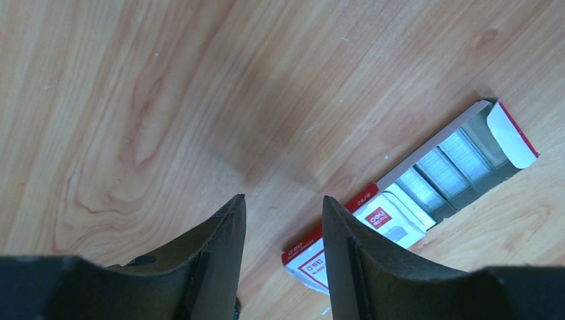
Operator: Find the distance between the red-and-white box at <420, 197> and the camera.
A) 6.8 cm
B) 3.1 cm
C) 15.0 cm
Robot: C)
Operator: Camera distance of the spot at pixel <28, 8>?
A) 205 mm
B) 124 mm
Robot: B)
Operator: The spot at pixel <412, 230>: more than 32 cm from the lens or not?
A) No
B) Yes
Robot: A)
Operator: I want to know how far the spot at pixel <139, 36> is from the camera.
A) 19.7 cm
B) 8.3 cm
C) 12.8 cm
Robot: C)
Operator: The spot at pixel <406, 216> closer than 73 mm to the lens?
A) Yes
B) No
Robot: B)
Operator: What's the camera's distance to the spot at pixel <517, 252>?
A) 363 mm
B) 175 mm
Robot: B)
